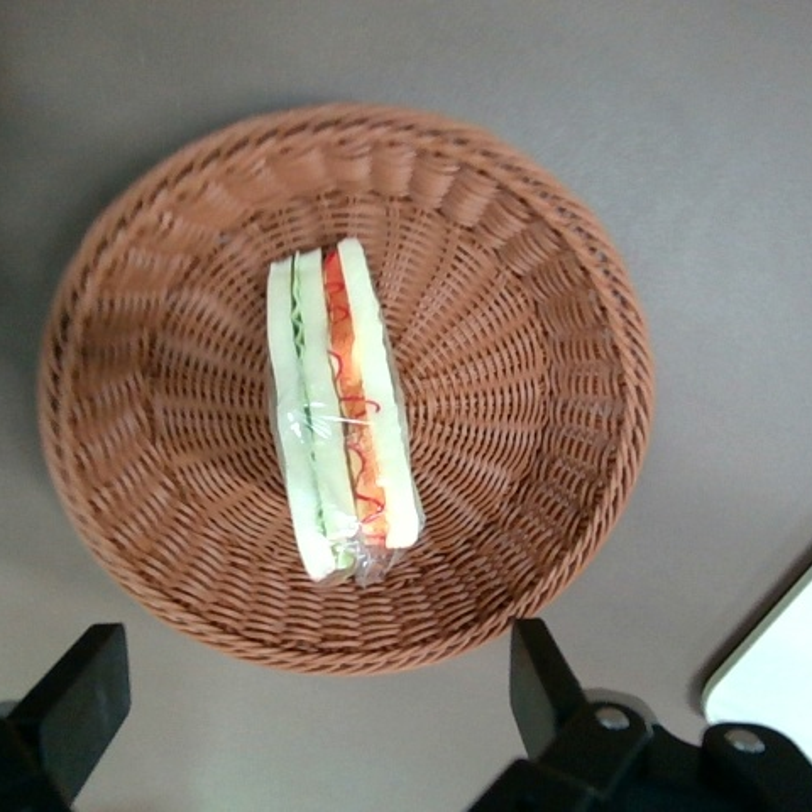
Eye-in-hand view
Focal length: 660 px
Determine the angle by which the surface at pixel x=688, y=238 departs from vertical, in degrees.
90°

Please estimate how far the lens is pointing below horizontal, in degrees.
69°

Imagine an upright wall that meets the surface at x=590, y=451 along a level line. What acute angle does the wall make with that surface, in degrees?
28°

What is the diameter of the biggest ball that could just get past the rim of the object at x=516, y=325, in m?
0.272 m

